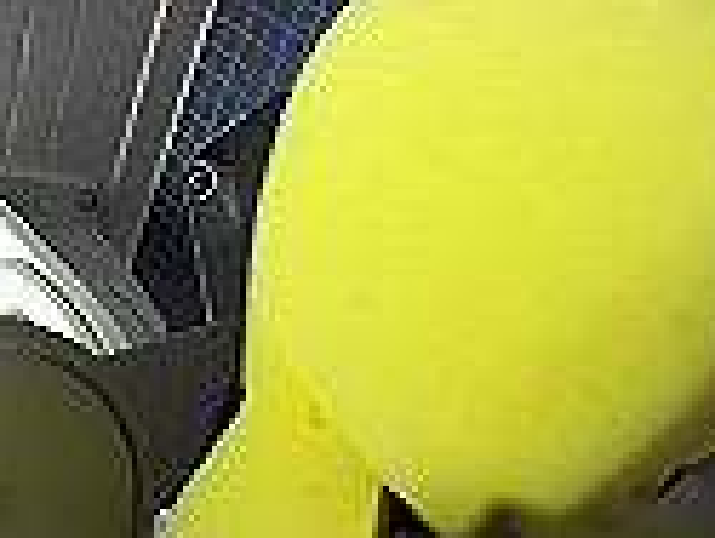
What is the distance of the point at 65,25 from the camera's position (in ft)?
2.857

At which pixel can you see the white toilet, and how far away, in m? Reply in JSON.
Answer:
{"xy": [8, 260], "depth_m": 0.763}

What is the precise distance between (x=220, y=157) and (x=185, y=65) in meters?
0.518

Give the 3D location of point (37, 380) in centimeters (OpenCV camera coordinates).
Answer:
(-11.1, 3.9, 17.0)

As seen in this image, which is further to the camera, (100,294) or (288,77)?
(288,77)

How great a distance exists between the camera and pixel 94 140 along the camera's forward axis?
1046 millimetres

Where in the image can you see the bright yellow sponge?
(523,248)

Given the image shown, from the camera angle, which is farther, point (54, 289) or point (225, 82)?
point (225, 82)

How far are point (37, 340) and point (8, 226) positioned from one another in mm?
778

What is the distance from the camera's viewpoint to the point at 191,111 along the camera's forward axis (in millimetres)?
1135

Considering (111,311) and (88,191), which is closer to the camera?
(111,311)

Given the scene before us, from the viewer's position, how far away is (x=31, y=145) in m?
0.952

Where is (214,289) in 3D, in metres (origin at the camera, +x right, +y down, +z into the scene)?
(-0.216, 0.030, 0.749)

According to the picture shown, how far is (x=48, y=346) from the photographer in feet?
0.576

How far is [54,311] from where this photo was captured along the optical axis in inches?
27.97

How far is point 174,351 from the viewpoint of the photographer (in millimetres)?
249

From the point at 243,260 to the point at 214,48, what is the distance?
60.3cm

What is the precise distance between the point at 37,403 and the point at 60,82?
3.150ft

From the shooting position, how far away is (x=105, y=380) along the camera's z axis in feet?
0.631
